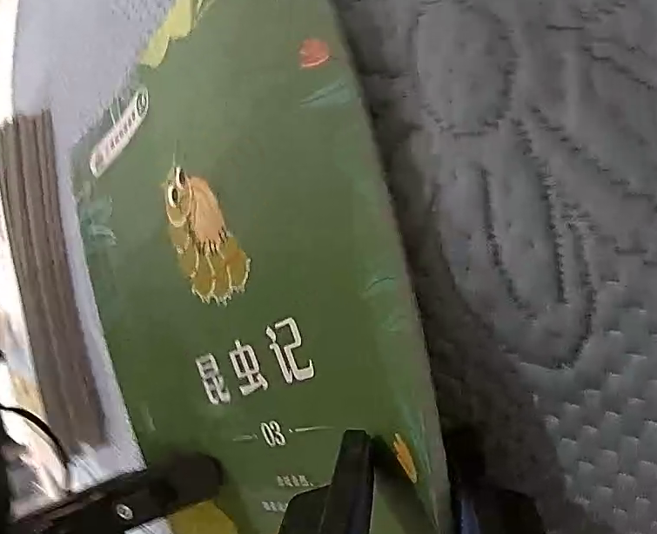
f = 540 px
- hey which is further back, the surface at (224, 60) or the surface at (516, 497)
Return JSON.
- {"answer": "surface at (224, 60)"}
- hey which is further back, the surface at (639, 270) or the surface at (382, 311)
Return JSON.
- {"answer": "surface at (382, 311)"}
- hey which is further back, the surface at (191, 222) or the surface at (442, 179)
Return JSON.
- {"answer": "surface at (191, 222)"}
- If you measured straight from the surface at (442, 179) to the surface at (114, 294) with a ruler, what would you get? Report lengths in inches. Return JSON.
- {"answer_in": 7.7}
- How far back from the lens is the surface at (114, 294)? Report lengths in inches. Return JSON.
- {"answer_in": 10.0}
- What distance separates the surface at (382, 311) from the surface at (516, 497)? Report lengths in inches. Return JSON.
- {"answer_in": 2.0}
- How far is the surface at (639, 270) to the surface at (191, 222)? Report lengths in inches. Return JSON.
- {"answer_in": 5.7}
